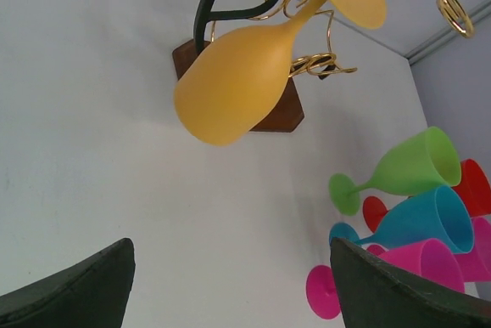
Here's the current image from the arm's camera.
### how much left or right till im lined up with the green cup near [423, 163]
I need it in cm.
I need to move sideways to line up with the green cup near [423, 163], and the move is 23.9 cm to the right.

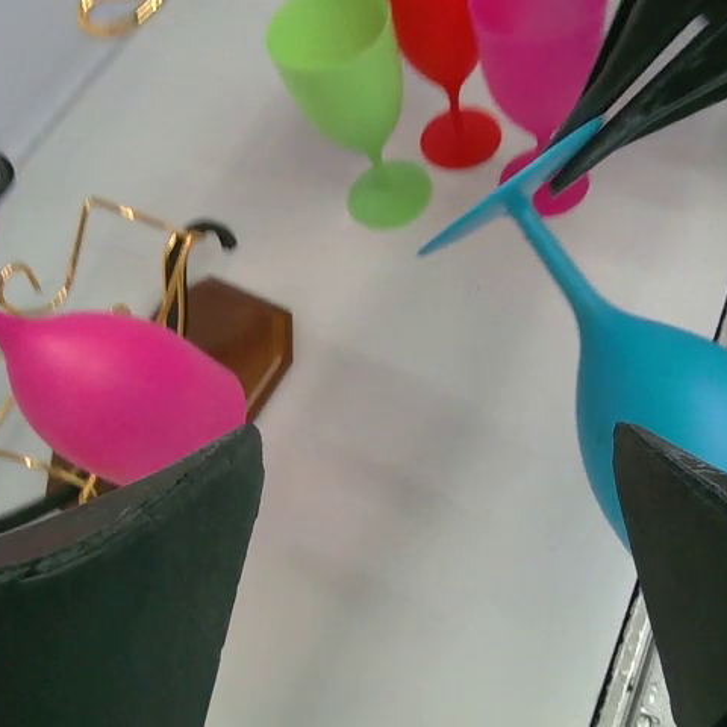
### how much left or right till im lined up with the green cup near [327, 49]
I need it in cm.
I need to move sideways to line up with the green cup near [327, 49], and the move is 7.8 cm to the left.

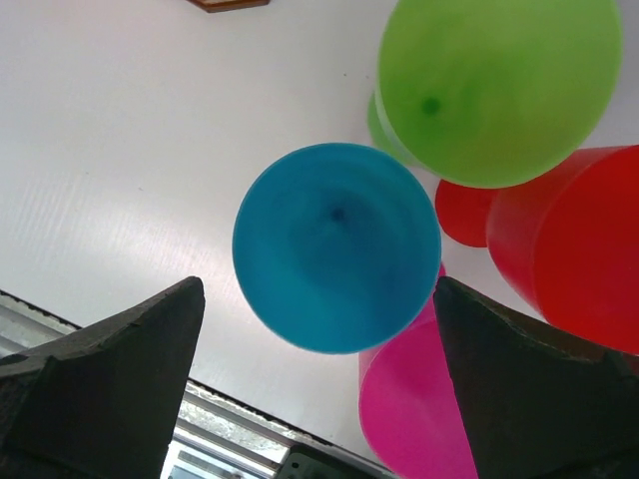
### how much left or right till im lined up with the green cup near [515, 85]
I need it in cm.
I need to move sideways to line up with the green cup near [515, 85], and the move is 9.1 cm to the right.

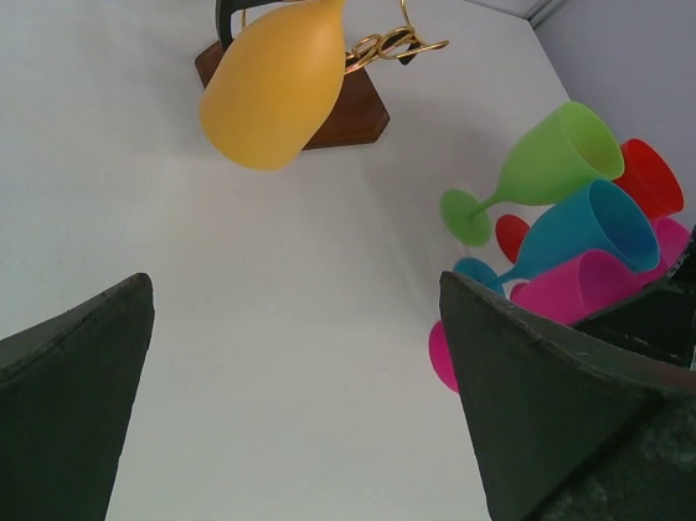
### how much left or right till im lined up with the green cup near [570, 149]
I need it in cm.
I need to move sideways to line up with the green cup near [570, 149], and the move is 23.6 cm to the right.

